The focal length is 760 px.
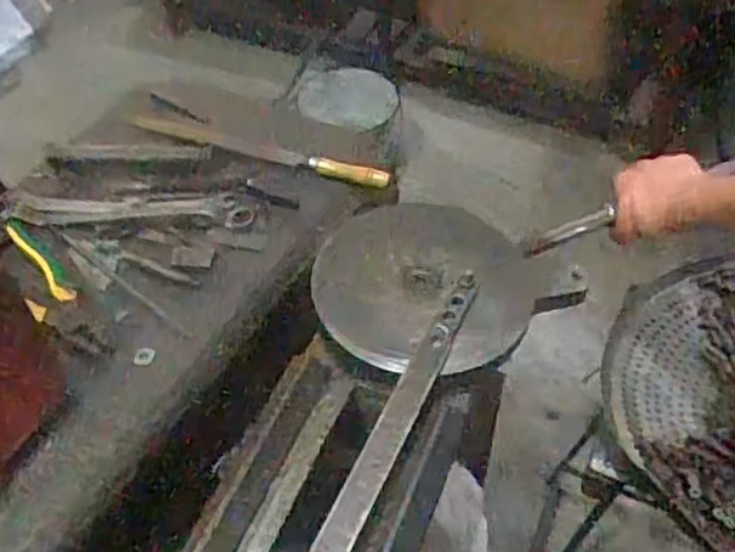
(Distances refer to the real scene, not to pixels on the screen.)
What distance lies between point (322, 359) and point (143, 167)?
1.066 ft

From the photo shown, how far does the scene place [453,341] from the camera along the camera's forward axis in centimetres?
60.5

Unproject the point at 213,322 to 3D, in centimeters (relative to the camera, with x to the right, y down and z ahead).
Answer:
(-13.6, 4.1, 67.7)

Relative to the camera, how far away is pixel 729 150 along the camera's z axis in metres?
0.667

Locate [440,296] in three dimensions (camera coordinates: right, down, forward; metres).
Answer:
(0.061, 0.017, 0.639)

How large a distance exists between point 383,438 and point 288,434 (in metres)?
0.091

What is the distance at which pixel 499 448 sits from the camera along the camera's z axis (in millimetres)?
800

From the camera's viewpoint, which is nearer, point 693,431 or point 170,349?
point 170,349

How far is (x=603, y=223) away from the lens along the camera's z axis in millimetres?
705

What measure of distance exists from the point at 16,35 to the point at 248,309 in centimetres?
35.6

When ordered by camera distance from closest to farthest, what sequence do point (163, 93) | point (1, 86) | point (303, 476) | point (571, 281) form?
point (303, 476)
point (571, 281)
point (1, 86)
point (163, 93)

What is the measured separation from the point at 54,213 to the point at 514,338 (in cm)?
45.0

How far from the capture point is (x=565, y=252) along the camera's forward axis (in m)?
0.691

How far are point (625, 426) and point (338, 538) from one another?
386 mm

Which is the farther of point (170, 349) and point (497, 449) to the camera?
point (497, 449)

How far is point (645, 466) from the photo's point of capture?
765 millimetres

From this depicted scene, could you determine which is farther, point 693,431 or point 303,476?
point 693,431

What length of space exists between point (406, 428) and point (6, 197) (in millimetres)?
460

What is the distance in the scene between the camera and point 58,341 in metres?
0.646

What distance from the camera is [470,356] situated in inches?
23.70

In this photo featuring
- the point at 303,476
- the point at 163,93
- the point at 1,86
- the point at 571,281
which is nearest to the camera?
the point at 303,476

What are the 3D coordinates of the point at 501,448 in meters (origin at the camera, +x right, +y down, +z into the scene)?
(0.141, 0.181, 0.801)

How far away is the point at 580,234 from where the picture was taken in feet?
2.305
